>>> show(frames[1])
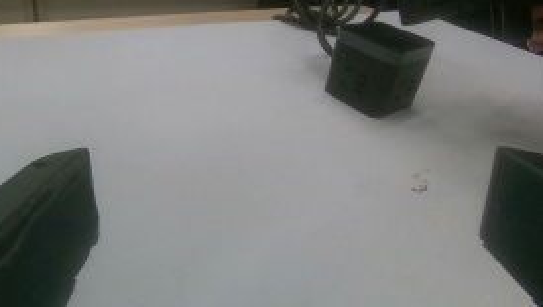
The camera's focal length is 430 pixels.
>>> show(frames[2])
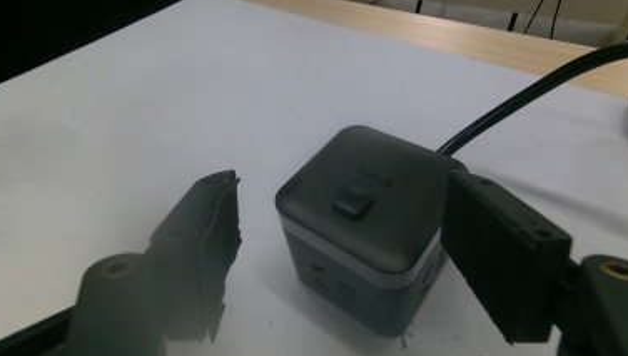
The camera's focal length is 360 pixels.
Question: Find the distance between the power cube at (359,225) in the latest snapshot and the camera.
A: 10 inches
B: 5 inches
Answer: B

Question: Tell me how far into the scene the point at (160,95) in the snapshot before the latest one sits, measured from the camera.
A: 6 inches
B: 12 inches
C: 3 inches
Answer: B

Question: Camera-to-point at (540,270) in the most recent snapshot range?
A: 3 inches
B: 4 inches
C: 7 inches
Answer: A

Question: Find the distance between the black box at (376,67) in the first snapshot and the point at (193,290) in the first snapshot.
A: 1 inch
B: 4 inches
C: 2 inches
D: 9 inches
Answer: D

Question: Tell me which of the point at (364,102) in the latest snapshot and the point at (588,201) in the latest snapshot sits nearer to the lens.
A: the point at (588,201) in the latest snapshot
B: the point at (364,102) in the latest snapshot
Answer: A

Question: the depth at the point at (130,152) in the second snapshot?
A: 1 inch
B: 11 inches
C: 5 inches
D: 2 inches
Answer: B

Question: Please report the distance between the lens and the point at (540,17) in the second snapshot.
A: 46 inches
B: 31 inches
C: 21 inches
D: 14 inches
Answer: A

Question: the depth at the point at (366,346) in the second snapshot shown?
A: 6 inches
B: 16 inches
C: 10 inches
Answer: A

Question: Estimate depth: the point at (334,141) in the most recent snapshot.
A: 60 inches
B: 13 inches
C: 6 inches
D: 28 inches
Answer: C

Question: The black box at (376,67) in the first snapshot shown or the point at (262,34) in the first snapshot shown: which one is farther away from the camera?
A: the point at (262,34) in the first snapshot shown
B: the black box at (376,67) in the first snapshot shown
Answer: A

